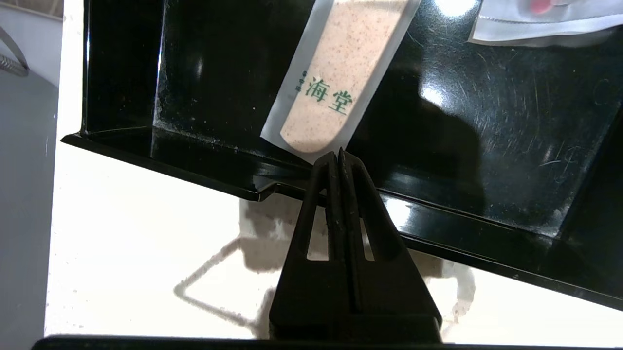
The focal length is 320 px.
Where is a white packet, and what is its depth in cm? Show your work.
Location: (305, 106)
Opposite edges: (297, 47), (376, 87)
Size in pixels = sqrt((376 - 297)**2 + (87 - 47)**2) = 89 px
Actual size ~ 4.0 cm
Depth = focal length * actual size / size in pixels = 320 * 4.0 / 89 = 14.4 cm
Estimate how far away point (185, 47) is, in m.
0.157
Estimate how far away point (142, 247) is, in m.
0.190
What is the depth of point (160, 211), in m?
0.182
